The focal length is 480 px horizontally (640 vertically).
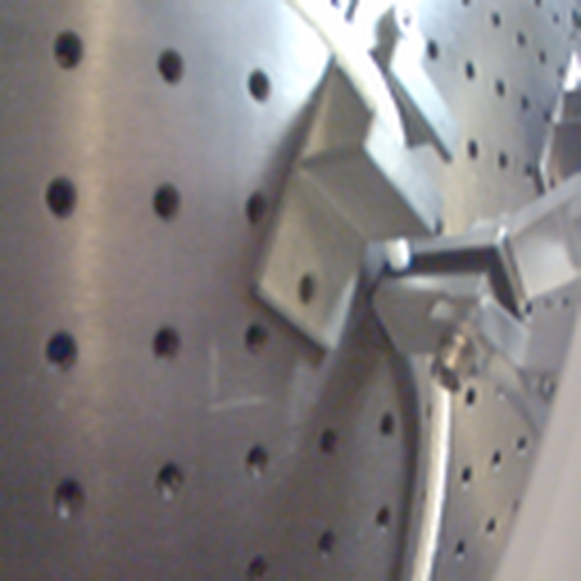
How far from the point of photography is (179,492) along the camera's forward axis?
10.6cm

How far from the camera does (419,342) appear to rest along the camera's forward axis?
128 millimetres

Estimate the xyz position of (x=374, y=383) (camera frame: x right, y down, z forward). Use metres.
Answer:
(0.024, 0.020, 0.142)

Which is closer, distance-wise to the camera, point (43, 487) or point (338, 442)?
point (43, 487)

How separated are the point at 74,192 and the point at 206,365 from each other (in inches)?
1.65

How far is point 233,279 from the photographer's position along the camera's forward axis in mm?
113

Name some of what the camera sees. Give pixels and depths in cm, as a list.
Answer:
- metal bracket fixture [329, 206]: 12.5 cm

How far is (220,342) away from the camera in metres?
0.111

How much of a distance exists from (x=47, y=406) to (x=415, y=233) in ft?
0.299

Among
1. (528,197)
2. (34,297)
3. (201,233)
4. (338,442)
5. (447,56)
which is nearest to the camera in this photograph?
(34,297)

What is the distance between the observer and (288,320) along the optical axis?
4.82 inches

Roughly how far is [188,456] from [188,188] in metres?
0.046

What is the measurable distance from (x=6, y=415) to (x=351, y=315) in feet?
0.301

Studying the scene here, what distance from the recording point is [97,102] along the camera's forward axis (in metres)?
0.092

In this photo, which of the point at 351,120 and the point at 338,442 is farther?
the point at 338,442

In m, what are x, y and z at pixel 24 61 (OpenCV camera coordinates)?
(-0.055, -0.035, 0.082)

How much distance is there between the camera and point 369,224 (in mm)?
126

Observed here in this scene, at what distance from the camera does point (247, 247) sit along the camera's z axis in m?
0.115
